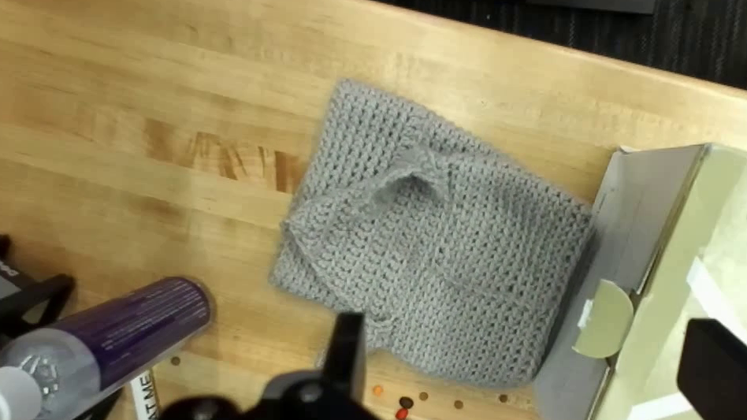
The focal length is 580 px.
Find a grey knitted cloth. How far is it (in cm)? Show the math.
Location: (426, 241)
Endpoints: (300, 186), (563, 299)
Span in pixels = √((563 − 300)² + (299 − 186)²) = 286 px
Real span ≈ 18.3 cm
Depth = focal length × real span / span in pixels = 580 × 18.3 / 286 = 37.1 cm
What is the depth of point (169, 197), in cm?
40.5
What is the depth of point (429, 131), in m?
0.36
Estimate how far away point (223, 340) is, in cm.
42.3
